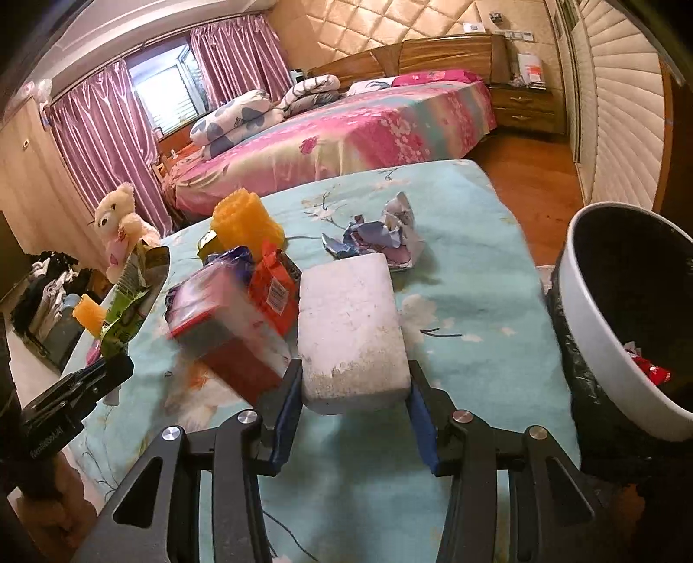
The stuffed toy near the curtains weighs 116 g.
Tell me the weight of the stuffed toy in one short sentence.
The stuffed toy weighs 116 g.
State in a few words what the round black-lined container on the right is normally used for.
Holding trash
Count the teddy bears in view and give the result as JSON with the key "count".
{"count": 1}
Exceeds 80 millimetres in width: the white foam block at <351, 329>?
No
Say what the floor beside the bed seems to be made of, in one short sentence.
The floor seems to be made of wood.
